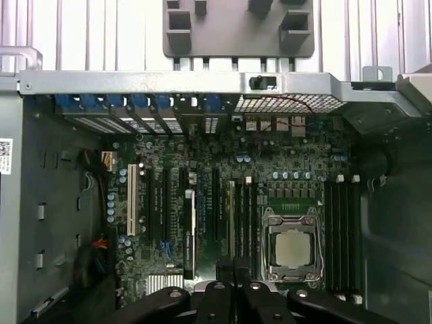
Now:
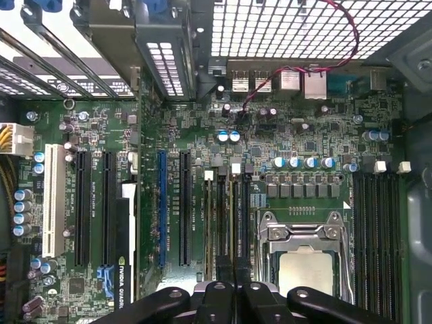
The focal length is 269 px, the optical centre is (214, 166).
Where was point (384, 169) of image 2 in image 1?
[342, 180]
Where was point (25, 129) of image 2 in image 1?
[114, 154]
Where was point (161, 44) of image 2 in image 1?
[213, 118]
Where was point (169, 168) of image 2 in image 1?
[205, 179]
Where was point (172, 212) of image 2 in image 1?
[207, 207]
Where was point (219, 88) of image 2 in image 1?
[237, 127]
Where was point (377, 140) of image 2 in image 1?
[339, 160]
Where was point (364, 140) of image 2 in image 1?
[331, 160]
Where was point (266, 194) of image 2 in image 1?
[267, 196]
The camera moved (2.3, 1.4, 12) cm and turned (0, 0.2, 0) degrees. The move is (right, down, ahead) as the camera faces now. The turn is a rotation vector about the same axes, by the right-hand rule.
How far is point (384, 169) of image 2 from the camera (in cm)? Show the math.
Match in image 1: (342, 180)
Lens distortion: small
With the camera's turn undone = (342, 180) rotated by (0, -0.2, 0) degrees = (341, 180)
Disparity in x = 341 - 384 = -43 px
Pixels from centre = 341 - 214 = 127 px
Depth = (focal length * move right - pixels from centre * move ahead) / disparity = (269 * 2.3 - 127 * 12) / (-43) = (618.7 - 1524) / (-43) = -905.3 / (-43) = 21.1 cm
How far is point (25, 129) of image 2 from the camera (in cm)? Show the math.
Match in image 1: (114, 154)
Lens distortion: small
With the camera's turn undone = (114, 154) rotated by (0, -0.2, 0) degrees = (113, 154)
Disparity in x = 113 - 25 = 88 px
Pixels from centre = 113 - 214 = -101 px
Depth = (focal length * move right - pixels from centre * move ahead) / disparity = (269 * 2.3 - (-101) * 12) / 88 = (618.7 - (-1212)) / 88 = 1830.7 / 88 = 20.8 cm
